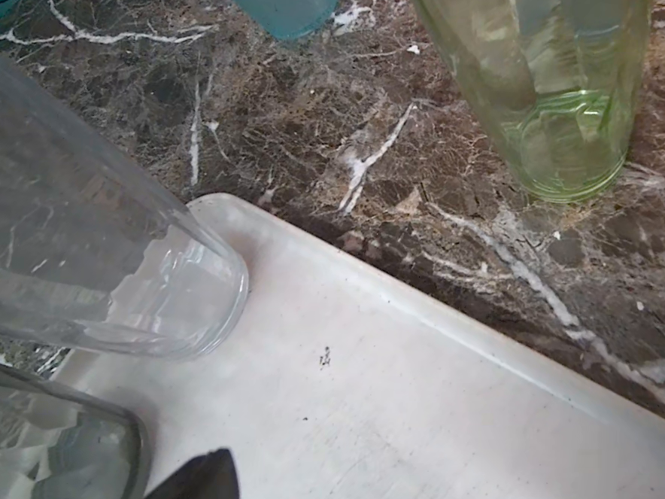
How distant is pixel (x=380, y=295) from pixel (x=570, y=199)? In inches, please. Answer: It's about 3.9 in.
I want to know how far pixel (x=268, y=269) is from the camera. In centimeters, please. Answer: Approximately 28.8 cm.
